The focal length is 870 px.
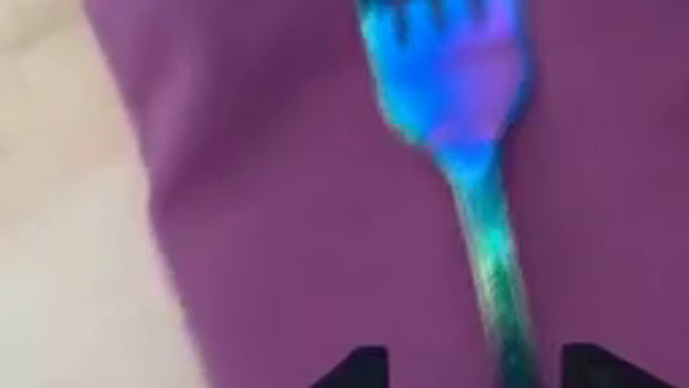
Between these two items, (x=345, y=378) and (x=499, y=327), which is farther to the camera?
(x=499, y=327)

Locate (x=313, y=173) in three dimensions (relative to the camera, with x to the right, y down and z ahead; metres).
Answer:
(-0.005, -0.003, 0.147)

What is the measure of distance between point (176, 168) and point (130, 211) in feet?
0.054

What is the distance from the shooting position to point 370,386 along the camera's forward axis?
0.089 m

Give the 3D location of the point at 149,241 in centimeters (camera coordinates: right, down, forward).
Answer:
(-3.5, 0.9, 16.1)

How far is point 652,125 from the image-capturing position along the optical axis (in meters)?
0.131

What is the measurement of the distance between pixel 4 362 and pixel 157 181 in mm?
49

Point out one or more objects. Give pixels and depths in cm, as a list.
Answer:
- fork [456,141]: 13.8 cm

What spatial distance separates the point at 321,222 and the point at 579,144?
4.4 centimetres

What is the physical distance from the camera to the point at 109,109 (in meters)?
0.165

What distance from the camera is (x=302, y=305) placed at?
147 mm

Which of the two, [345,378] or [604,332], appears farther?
[604,332]

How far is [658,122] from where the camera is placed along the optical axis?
13.1 centimetres

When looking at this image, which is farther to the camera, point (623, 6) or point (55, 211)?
point (55, 211)

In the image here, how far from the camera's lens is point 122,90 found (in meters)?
0.160

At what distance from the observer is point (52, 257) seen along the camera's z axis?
0.546ft

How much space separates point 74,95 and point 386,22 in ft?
0.208

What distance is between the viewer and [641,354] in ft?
0.427
